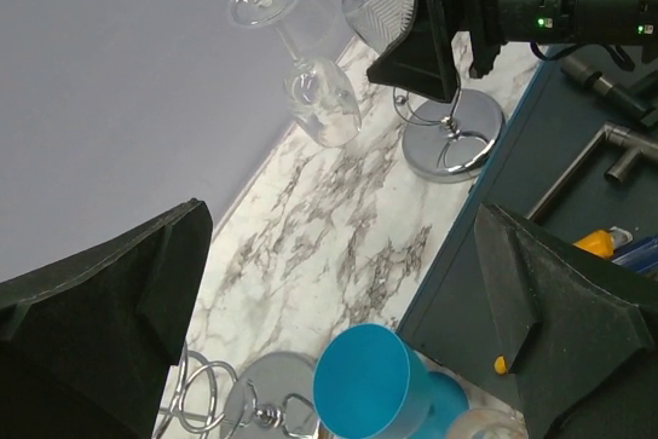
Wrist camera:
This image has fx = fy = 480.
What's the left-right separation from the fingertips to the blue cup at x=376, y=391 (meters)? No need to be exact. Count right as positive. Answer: 0.02
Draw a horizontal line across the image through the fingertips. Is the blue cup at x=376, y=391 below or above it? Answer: below
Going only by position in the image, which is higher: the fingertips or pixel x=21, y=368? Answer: the fingertips
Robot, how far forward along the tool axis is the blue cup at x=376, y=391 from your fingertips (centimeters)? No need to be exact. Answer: 3
